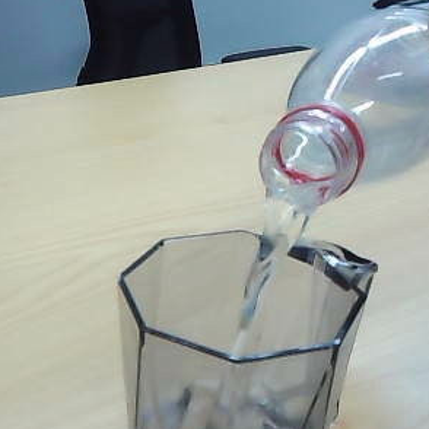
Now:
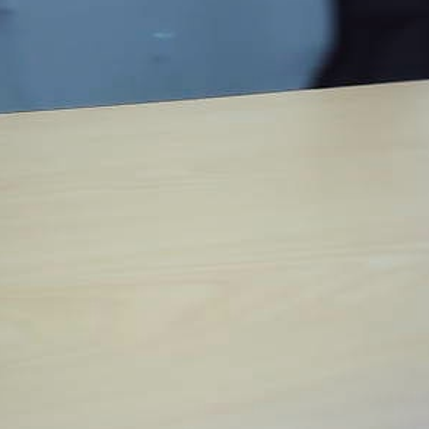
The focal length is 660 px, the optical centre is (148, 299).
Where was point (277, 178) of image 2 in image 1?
[11, 181]
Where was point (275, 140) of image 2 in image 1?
[12, 143]
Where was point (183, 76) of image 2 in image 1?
out of view
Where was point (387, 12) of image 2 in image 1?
[135, 10]
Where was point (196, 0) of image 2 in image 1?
out of view
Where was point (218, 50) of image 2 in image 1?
out of view
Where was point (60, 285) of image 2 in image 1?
out of view
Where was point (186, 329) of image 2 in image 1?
out of view
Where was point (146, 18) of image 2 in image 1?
out of view
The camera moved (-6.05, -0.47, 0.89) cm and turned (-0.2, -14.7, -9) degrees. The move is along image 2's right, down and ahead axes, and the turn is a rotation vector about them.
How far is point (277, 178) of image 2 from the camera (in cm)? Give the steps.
Same point in image 1: (11, 181)
Lens distortion: small
With the camera's turn undone = (11, 181) rotated by (0.2, 14.7, 9) degrees = (201, 174)
Parallax in x = 201 - 277 = -76 px
Pixels from centre = 201 - 148 = 53 px
Depth = (focal length * move right - pixels from centre * move ahead) / parallax = (660 * (-6.05) - 53 * 0.89) / (-76) = (-3993 - 47.17) / (-76) = -4040.17 / (-76) = 53.2 cm
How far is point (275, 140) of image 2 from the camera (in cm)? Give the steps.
Same point in image 1: (12, 143)
Lens distortion: small
With the camera's turn undone = (12, 143) rotated by (0.2, 14.7, 9) degrees = (208, 137)
Parallax in x = 208 - 275 = -67 px
Pixels from centre = 208 - 148 = 60 px
Depth = (focal length * move right - pixels from centre * move ahead) / parallax = (660 * (-6.05) - 60 * 0.89) / (-67) = (-3993 - 53.4) / (-67) = -4046.4 / (-67) = 60.4 cm
